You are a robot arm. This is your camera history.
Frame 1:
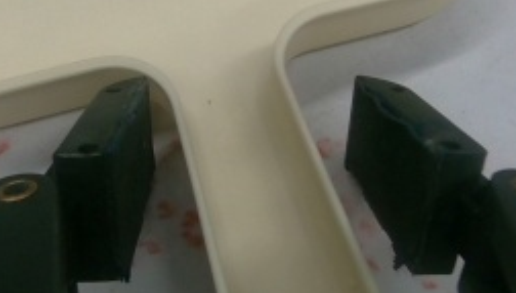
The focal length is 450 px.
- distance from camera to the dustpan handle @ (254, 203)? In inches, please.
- ~3.8 inches
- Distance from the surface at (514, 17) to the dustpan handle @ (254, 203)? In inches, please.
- ~3.7 inches
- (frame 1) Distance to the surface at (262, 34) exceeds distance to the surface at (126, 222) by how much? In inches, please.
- ~1.9 inches
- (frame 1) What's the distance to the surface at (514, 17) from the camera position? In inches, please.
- ~5.1 inches
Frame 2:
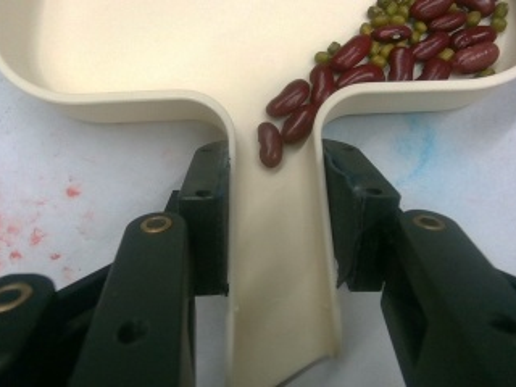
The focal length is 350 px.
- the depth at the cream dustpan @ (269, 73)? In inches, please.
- ~4.6 inches
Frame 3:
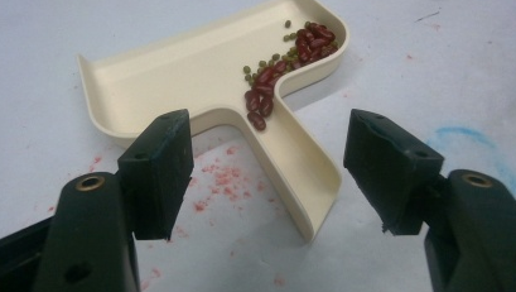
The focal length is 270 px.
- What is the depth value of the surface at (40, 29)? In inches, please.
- ~9.3 inches
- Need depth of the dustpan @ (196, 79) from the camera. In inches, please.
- ~7.6 inches
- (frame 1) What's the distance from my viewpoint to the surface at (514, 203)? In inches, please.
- ~2.6 inches
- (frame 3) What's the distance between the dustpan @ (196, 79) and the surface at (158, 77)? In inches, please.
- ~1.1 inches
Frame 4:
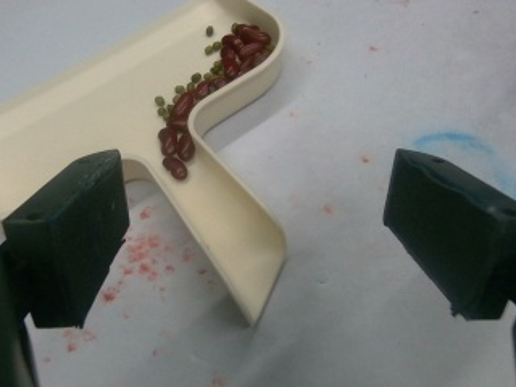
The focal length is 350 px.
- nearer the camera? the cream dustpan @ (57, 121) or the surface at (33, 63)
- the cream dustpan @ (57, 121)
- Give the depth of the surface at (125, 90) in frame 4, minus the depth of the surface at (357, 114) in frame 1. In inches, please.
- 3.9 inches
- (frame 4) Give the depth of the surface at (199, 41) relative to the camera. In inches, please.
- ~8.0 inches
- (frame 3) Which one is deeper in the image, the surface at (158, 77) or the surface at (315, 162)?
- the surface at (158, 77)
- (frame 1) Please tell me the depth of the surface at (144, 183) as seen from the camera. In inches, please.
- ~3.5 inches
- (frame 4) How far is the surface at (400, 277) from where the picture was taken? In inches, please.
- ~5.0 inches
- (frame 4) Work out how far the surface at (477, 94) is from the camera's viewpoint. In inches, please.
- ~6.5 inches
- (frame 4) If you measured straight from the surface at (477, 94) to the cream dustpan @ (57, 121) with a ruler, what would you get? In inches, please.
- ~8.4 inches
